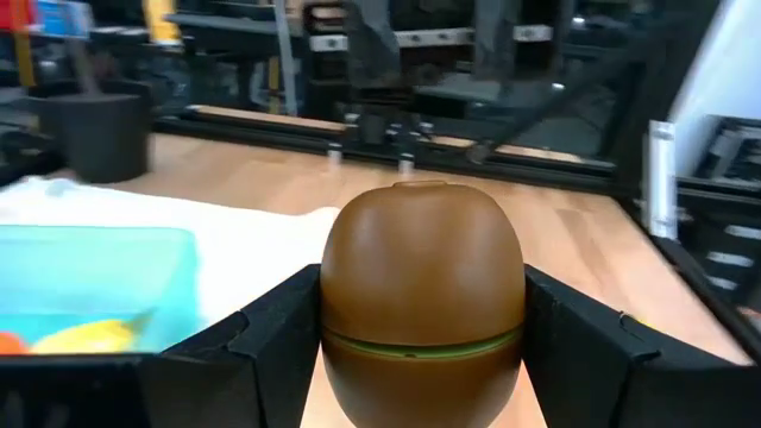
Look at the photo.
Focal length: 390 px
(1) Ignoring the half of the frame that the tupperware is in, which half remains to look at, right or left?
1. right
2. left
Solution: 1
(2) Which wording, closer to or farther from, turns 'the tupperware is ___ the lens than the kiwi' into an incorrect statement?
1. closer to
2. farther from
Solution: 1
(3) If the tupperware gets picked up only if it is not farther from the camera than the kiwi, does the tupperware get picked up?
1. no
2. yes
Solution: 1
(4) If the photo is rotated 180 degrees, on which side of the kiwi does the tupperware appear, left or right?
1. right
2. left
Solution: 1
